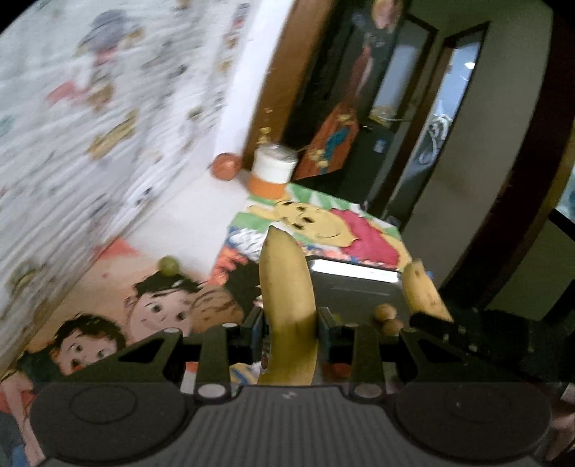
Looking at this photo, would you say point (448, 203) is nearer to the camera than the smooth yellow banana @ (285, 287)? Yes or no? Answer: no
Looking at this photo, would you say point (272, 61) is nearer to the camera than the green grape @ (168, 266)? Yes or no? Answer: no
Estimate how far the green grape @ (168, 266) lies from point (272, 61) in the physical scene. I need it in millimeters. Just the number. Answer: 492
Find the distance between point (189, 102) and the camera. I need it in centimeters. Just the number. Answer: 30.8
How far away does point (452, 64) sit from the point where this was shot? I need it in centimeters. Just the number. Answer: 164.3
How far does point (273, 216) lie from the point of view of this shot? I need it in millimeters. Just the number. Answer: 511
